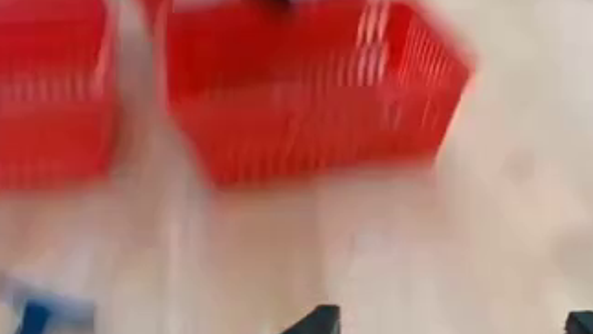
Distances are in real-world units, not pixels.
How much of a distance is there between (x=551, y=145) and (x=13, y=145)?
11.23 inches

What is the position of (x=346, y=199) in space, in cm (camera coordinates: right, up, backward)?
(2.7, -1.7, -31.0)

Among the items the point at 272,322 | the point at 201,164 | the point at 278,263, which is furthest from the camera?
the point at 201,164

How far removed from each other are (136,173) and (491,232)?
19.2 centimetres

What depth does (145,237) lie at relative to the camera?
0.976ft

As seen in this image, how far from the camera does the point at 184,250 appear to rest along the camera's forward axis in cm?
28.8

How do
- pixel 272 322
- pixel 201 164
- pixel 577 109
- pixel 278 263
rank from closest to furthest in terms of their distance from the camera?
pixel 272 322 < pixel 278 263 < pixel 201 164 < pixel 577 109

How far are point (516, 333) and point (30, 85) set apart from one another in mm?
324

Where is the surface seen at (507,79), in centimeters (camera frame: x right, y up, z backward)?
(14.7, 6.1, -40.1)

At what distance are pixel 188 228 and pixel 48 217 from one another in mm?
71

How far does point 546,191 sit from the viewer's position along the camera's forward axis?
304 millimetres

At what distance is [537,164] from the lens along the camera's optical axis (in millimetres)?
324

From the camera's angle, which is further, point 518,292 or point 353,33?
point 353,33

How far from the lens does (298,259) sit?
0.28 metres

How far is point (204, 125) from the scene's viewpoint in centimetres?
29.1

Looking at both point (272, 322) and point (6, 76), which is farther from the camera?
point (6, 76)

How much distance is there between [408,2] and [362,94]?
109 millimetres

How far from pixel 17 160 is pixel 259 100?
12.5 centimetres

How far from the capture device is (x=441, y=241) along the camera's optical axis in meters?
0.28

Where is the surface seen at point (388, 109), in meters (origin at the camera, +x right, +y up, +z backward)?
(0.047, 0.029, -0.297)

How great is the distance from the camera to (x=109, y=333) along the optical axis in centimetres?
25.2

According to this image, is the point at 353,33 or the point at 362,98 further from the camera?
the point at 353,33

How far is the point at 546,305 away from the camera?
243mm
